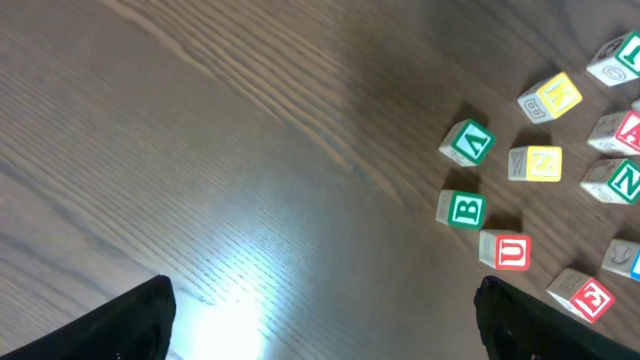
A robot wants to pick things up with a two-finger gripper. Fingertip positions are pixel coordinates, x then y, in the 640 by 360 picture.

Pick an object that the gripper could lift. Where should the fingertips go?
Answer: [[438, 129], [485, 161]]

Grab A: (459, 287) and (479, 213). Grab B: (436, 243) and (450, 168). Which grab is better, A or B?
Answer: B

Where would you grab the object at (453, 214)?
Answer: [[413, 222], [496, 192]]

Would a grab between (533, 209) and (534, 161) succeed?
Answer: No

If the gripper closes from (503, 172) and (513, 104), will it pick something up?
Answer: No

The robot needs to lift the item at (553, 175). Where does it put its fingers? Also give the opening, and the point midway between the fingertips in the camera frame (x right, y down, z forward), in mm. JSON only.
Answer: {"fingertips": [[503, 133], [547, 196]], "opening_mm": 73, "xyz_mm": [190, -14, 301]}

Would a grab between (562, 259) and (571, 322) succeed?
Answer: Yes

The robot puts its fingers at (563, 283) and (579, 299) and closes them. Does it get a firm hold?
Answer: No

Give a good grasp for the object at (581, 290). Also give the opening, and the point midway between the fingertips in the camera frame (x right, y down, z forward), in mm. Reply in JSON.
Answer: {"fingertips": [[545, 316], [596, 266]], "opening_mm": 67, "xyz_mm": [234, 104, 302]}

